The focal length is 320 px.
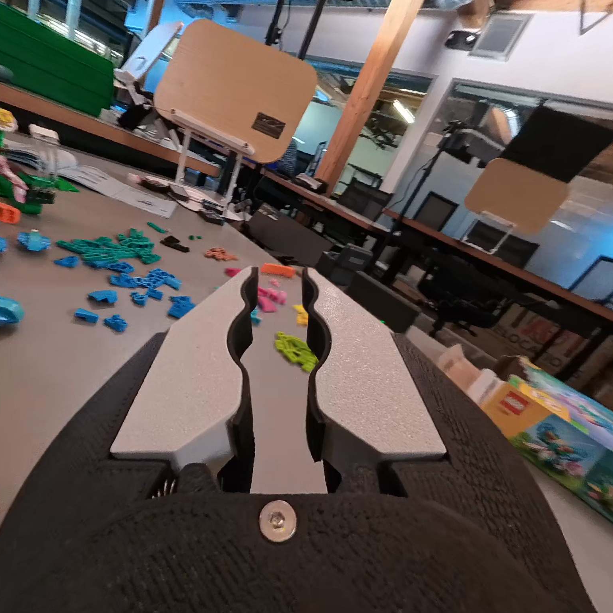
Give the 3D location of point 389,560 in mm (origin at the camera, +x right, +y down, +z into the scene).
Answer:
(11, 36, 48)

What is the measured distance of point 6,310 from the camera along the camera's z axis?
190 mm

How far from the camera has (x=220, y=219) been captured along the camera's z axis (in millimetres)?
665

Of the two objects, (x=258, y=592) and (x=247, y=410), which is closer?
(x=258, y=592)

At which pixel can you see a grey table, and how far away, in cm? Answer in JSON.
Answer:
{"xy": [2, 392], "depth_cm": 16.0}

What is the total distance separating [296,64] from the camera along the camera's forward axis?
69.3cm

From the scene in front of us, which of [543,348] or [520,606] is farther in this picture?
[543,348]

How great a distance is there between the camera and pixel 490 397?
0.392 metres

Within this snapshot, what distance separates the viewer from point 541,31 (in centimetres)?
317.6

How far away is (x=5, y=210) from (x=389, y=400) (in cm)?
40.9

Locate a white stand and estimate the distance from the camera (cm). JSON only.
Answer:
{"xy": [233, 96], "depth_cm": 70.0}

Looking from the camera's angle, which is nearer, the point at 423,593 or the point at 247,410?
the point at 423,593

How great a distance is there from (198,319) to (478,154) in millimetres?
1849

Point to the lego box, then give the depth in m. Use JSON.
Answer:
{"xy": [580, 450], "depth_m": 0.348}

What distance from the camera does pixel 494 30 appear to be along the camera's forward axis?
336.0 centimetres

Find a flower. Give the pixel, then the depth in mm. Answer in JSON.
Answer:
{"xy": [2, 173], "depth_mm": 287}

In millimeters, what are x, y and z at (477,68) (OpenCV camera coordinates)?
(1773, -2526, 3487)

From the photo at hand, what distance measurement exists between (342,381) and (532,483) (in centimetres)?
3.9

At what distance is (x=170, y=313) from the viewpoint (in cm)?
29.3

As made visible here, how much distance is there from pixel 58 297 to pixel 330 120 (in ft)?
16.968

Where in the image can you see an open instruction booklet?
(114, 182)

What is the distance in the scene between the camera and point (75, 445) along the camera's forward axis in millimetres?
62
